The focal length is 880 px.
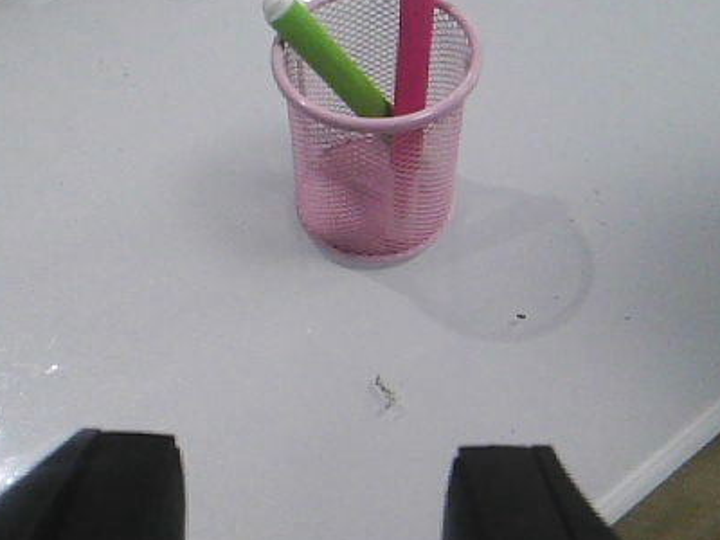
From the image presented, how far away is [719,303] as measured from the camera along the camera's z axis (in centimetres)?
41.8

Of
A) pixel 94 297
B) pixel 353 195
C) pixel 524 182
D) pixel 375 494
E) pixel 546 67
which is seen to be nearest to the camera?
pixel 375 494

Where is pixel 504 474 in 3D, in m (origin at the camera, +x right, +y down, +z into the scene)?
(0.017, 0.025, 0.106)

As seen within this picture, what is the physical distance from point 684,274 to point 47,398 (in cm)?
30.2

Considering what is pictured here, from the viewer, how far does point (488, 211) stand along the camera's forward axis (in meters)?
0.452

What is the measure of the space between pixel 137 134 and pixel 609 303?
26.5 cm

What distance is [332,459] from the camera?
14.79 inches

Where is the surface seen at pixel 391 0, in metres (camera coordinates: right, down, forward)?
(0.014, -0.121, 0.402)

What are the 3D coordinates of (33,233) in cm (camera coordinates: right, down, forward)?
(-16.8, -1.9, 44.9)

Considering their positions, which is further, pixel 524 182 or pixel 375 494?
pixel 524 182

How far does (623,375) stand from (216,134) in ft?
0.811

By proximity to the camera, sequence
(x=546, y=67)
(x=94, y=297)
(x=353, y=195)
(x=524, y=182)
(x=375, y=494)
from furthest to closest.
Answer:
(x=546, y=67), (x=524, y=182), (x=94, y=297), (x=353, y=195), (x=375, y=494)

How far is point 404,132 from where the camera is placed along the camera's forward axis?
0.357 metres

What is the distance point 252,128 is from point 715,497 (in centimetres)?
80.5

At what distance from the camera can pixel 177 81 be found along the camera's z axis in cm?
51.0

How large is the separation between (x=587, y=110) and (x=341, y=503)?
0.848ft

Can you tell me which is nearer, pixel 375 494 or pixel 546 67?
pixel 375 494

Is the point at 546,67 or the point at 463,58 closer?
the point at 463,58

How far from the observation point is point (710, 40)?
520 mm

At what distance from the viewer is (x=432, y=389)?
0.394 metres

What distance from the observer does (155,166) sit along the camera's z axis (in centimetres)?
47.3

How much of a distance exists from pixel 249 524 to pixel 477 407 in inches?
4.37

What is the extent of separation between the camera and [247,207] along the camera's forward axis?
0.456 m
